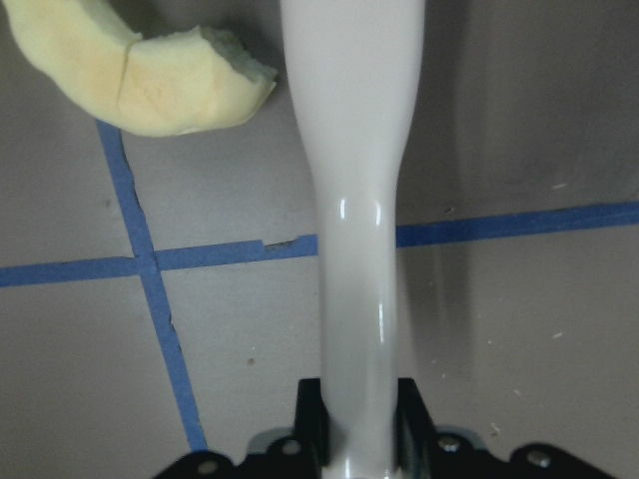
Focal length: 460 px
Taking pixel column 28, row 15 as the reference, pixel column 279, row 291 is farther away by 6.3cm.
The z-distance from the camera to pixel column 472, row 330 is 21.1cm.
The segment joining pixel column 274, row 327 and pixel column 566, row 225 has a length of 13.5cm.
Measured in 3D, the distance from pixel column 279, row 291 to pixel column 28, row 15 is 13.8cm.
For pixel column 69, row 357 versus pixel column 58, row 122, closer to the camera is pixel column 58, row 122.
